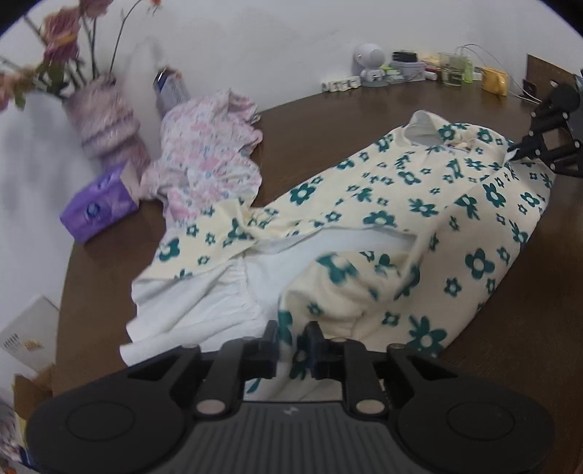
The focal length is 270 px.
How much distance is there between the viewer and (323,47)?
1.808 feet

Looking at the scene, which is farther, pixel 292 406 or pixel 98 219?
pixel 98 219

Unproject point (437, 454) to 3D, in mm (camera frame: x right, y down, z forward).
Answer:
(30, 39, 40)

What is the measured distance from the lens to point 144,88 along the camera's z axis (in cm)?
43.9

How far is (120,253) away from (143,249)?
4.6 cm

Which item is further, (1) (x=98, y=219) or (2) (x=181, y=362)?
(1) (x=98, y=219)

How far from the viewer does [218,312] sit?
21.0 centimetres

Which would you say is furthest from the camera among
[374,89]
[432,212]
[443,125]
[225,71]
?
[374,89]

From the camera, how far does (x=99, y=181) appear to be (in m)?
0.348

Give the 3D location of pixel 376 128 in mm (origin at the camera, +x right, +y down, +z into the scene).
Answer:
(146, -235, 411)

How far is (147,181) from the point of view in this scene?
402 mm

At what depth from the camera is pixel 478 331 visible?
163 mm

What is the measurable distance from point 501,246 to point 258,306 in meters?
0.211

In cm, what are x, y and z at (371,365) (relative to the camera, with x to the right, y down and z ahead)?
(2.6, 3.3, 8.1)

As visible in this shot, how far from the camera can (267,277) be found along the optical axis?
0.234m

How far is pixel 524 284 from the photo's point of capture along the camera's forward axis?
0.569ft

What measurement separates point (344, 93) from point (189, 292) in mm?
636

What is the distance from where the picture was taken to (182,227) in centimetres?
26.5

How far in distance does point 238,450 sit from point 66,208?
18.89 inches

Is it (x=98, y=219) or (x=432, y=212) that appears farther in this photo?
(x=98, y=219)

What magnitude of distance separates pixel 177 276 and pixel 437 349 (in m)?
0.221

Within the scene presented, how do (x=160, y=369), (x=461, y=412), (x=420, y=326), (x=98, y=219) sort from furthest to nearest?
(x=98, y=219) → (x=420, y=326) → (x=160, y=369) → (x=461, y=412)
